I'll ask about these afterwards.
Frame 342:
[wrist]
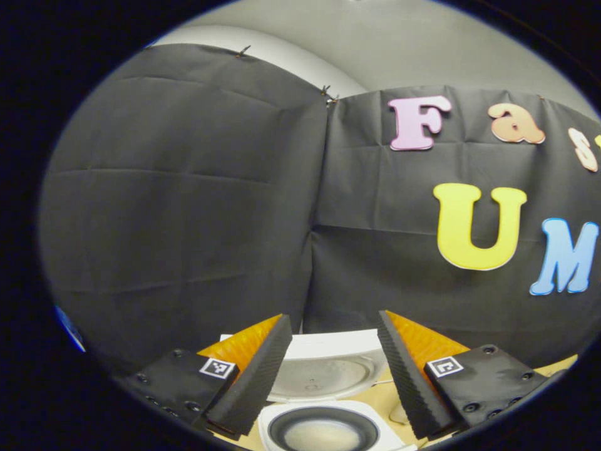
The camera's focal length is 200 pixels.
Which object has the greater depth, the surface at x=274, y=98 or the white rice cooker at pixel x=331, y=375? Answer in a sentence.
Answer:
Out of the surface at x=274, y=98 and the white rice cooker at pixel x=331, y=375, the one further from the camera is the surface at x=274, y=98.
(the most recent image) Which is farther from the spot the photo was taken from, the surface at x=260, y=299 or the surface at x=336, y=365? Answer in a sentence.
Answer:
Checking the surface at x=260, y=299 against the surface at x=336, y=365, the farther from the camera turns out to be the surface at x=260, y=299.
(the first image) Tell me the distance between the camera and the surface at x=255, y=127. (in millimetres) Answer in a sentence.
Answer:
The depth of the surface at x=255, y=127 is 717 mm.
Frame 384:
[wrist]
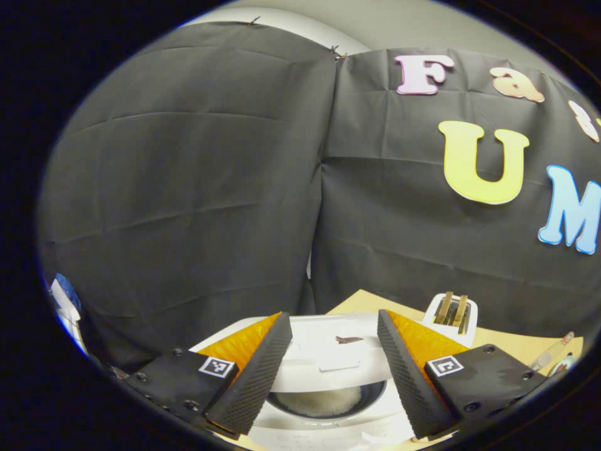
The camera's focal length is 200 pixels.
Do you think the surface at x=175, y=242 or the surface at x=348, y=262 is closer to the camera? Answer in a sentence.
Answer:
Of the surface at x=175, y=242 and the surface at x=348, y=262, the one in front from the camera's view is the surface at x=175, y=242.
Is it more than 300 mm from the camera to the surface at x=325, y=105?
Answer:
Yes
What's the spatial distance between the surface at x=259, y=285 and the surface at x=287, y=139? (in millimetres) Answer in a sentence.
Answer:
The surface at x=259, y=285 and the surface at x=287, y=139 sit about 586 mm from each other.
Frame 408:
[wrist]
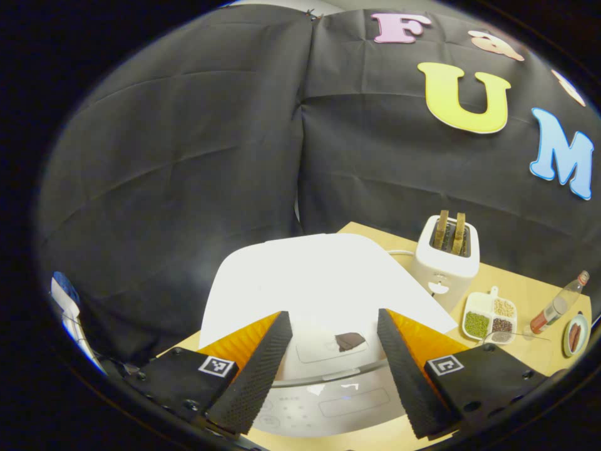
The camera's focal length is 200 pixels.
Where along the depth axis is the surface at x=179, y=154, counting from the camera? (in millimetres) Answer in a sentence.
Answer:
Seen from the camera, the surface at x=179, y=154 lies at a depth of 448 mm.
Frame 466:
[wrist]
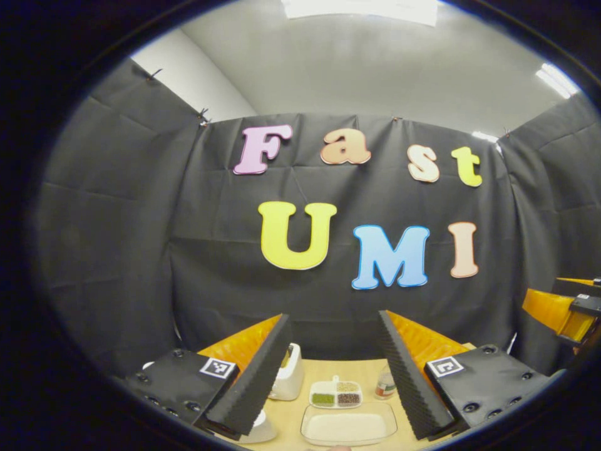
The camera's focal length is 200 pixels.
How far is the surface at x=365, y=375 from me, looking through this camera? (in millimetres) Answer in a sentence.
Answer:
The camera is separated from the surface at x=365, y=375 by 516 mm.
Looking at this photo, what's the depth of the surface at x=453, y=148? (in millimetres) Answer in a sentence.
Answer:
The surface at x=453, y=148 is at a depth of 681 mm.
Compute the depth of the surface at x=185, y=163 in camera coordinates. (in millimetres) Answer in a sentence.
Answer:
In this image, the depth of the surface at x=185, y=163 is roughly 837 mm.
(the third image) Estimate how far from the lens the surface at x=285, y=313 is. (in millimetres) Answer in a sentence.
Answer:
The surface at x=285, y=313 has a depth from the camera of 145 mm.
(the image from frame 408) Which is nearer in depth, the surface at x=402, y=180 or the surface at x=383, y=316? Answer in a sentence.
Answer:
Of the surface at x=383, y=316 and the surface at x=402, y=180, the one nearer the lens is the surface at x=383, y=316.
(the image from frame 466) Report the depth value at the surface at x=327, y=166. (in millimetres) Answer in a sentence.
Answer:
Looking through the camera, the surface at x=327, y=166 is about 762 mm away.
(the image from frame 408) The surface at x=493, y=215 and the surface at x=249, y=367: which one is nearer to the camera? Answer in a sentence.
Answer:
Out of the surface at x=493, y=215 and the surface at x=249, y=367, closest to the camera is the surface at x=249, y=367.
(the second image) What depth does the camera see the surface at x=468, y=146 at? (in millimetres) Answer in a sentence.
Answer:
The z-distance from the camera to the surface at x=468, y=146 is 399 mm.
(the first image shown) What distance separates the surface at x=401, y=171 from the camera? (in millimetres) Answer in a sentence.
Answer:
From where the picture was taken, the surface at x=401, y=171 is about 697 mm away.
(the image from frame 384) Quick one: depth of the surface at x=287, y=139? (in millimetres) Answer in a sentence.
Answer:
Measured from the camera, the surface at x=287, y=139 is 620 mm away.
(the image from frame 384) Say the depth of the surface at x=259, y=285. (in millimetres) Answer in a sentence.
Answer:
Relative to the camera, the surface at x=259, y=285 sits at a depth of 695 mm.
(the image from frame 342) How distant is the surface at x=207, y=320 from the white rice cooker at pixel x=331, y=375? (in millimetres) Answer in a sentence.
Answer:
The straight-line distance between the white rice cooker at pixel x=331, y=375 and the surface at x=207, y=320 is 599 mm.
